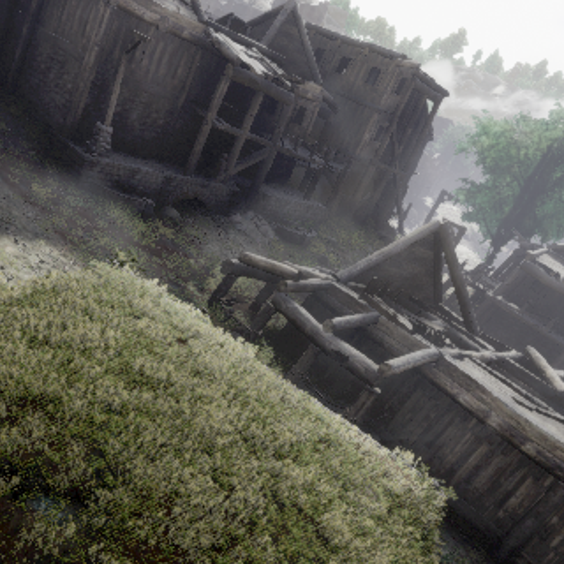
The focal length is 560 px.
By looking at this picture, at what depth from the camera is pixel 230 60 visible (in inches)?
1012

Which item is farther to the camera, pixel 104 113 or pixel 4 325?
pixel 104 113

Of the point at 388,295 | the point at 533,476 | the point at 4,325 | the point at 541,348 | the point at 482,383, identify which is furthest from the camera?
the point at 541,348

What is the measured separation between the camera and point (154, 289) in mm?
12059

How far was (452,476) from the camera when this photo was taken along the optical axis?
54.3 feet

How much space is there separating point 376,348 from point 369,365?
249cm

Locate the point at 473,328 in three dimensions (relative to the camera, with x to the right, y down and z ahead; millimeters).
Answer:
(7409, 2055, 23644)

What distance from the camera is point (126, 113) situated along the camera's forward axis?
25411 mm

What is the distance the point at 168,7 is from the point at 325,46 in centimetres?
1662

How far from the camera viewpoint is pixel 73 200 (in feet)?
69.5

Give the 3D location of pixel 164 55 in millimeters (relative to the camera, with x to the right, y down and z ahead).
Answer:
(-5209, -9477, 25590)

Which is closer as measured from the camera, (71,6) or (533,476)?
(533,476)

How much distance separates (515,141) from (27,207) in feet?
116

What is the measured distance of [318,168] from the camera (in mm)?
32420

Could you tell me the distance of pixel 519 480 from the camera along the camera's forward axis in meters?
15.6

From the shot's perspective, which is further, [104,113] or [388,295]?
[104,113]

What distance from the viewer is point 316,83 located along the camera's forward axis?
1328 inches

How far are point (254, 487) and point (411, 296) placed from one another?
61.6 feet

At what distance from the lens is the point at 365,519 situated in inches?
317

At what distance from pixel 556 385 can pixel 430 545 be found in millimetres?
13978

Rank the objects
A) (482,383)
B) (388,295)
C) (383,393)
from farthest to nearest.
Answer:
(388,295), (383,393), (482,383)

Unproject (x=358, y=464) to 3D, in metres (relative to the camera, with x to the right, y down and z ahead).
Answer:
(1.28, 3.15, 9.53)

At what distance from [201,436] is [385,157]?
39.3m
